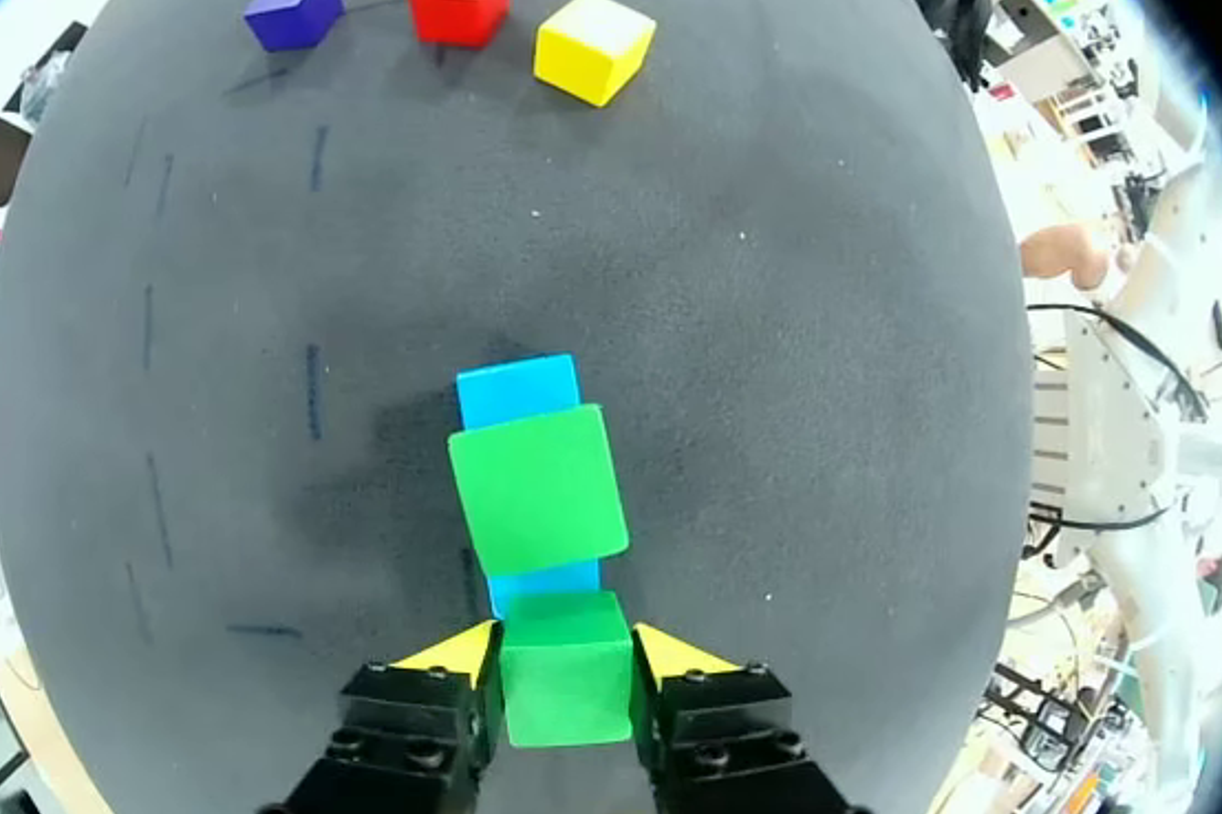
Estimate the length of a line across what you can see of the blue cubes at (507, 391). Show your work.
Actual size ≈ 3.0 cm
Endpoints: (459, 402), (575, 377)
Apparent size = √((575 - 459)² + (402 - 377)²) = 119 px
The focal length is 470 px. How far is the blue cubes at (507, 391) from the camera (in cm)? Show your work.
Distance from the camera = focal length · actual size / apparent size = 470 · 3.0 / 119 = 11.8 cm
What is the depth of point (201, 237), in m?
0.126
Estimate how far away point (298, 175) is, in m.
0.129
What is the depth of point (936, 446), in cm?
16.7
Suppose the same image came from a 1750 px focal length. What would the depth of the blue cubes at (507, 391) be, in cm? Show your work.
Distance from the camera = focal length · actual size / apparent size = 1750 · 3.0 / 119 = 44.1 cm
